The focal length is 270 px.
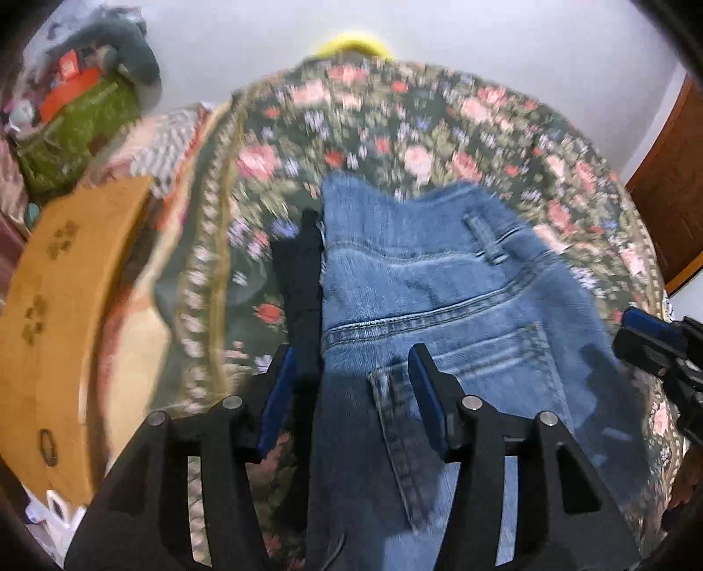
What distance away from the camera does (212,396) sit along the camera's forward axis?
0.543 ft

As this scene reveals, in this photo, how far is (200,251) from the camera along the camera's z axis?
202 millimetres

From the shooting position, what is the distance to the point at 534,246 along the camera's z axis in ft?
0.53

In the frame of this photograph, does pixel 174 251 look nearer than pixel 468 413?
No

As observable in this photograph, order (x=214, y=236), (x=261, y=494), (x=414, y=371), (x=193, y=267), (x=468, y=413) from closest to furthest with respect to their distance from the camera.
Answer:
(x=468, y=413) → (x=414, y=371) → (x=261, y=494) → (x=193, y=267) → (x=214, y=236)

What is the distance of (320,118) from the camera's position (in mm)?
280

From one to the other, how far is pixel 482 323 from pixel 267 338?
0.519 feet

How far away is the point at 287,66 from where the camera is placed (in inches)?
31.75

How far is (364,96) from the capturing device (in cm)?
29.5

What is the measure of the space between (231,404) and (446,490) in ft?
0.40

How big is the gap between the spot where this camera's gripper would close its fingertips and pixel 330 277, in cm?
4.7

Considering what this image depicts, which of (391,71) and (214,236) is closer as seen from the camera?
(214,236)

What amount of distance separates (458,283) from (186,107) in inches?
26.64

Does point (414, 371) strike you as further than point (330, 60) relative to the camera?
No

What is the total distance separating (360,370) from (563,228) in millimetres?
281

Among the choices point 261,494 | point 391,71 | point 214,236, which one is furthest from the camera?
point 391,71

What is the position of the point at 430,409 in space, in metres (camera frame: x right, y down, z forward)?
(0.026, 0.042, 0.080)

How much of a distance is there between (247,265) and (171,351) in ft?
0.31

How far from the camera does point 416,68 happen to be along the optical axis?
1.139 feet

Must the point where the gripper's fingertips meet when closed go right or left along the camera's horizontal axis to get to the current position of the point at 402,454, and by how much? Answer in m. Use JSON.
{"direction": "right", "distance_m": 0.027}

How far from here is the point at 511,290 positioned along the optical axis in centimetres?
15.8

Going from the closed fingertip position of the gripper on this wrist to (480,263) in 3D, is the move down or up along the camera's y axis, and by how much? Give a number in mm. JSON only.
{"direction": "up", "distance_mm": 49}

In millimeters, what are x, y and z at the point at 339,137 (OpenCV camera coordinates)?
(-15, -169, 281)

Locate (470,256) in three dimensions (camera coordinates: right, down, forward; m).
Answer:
(0.082, -0.019, 0.175)

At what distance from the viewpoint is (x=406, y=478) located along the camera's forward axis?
0.11 meters

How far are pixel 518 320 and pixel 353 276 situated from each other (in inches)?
4.27

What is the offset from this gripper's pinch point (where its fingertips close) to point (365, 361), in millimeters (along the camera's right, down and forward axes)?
(7, 6, 7)
